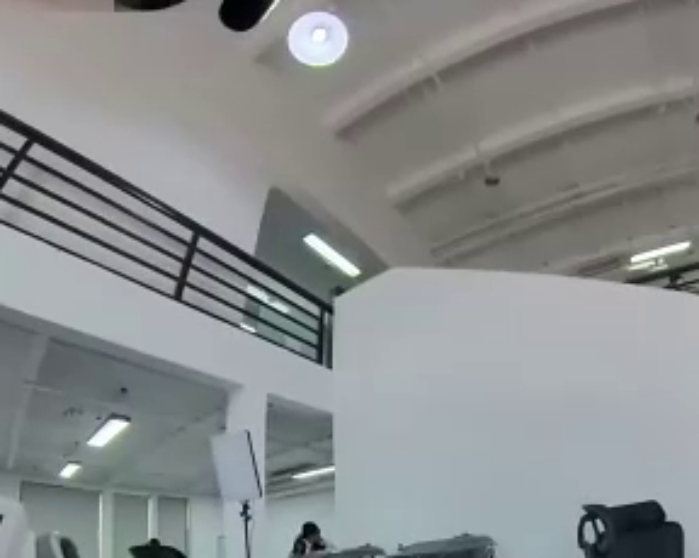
Q: How far is the surface at column 275, row 285 from me, looking through this camera? Answer in meters.
A: 4.64
Q: How far is the surface at column 612, row 221 from me, looking through this camera? Answer in meters.
A: 6.98
Q: How far is the surface at column 491, row 345 from me, looking through this camera? Answer in meters.
A: 2.97
Q: How far is the surface at column 688, row 406 from me, looking through this camera? Answer in meters.
A: 1.70
Q: How far is the surface at column 382, row 314 from me, looking through this camera? Answer in meters.
A: 3.99
Q: How far is the surface at column 496, row 309 from me, looking through this camera? Answer in meters.
A: 3.15
Q: Roughly how far is the surface at column 275, row 285 from the surface at column 688, row 406 in the actual scene? Answer in meters.
A: 4.36
Q: The surface at column 496, row 309 to the surface at column 382, row 314, how far? Answer in meters.
A: 1.28
